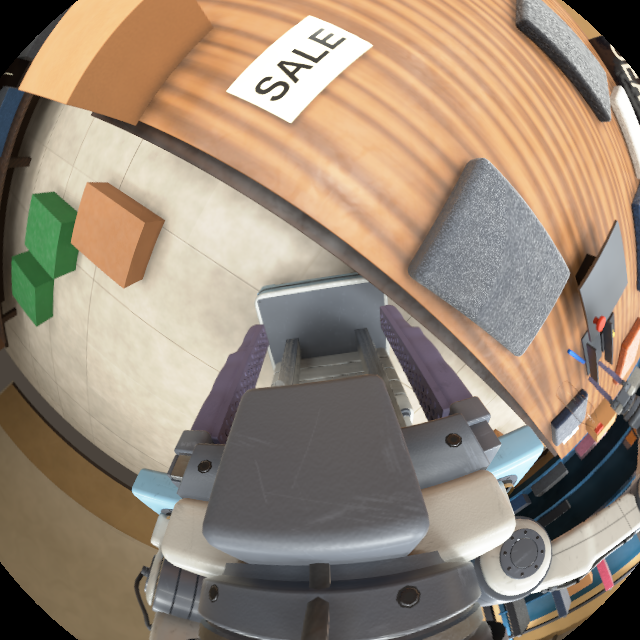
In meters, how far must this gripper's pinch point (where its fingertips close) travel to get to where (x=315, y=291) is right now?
0.798

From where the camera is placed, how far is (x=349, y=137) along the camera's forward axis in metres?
0.262

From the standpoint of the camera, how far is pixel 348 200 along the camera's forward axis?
301 mm

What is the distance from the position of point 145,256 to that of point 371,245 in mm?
1236

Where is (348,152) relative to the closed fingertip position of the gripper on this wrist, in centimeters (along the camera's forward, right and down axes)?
(10.3, 3.7, -23.1)

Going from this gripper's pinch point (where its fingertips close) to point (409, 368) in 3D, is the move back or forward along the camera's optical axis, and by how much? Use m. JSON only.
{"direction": "back", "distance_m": 0.059}

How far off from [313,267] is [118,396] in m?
1.994

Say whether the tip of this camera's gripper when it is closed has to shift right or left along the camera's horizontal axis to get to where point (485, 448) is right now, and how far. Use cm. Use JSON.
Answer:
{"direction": "right", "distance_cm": 4.8}

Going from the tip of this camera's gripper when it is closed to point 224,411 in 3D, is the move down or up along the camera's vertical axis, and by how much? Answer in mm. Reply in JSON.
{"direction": "down", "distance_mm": 34}

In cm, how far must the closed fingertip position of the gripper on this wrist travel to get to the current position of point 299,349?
86.2

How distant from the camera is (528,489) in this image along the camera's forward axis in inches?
72.64

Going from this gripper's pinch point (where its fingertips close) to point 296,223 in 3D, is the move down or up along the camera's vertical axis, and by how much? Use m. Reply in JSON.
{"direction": "up", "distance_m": 0.160}

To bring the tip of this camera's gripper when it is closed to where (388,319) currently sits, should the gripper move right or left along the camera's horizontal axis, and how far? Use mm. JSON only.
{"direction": "right", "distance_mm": 40}

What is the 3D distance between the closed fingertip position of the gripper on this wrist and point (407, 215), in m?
0.241

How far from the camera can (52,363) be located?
1.407m

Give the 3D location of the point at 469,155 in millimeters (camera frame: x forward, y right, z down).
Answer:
(263, 232, -255)

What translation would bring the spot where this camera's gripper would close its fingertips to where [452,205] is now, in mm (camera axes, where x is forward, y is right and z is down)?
(99, 177, -159)

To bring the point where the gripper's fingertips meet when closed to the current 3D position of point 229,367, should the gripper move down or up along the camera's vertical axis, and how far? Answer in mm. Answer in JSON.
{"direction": "down", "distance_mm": 21}

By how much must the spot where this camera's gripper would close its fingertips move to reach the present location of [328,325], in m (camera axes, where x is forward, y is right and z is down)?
(0.852, 0.034, 0.019)

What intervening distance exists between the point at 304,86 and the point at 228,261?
99.0 cm
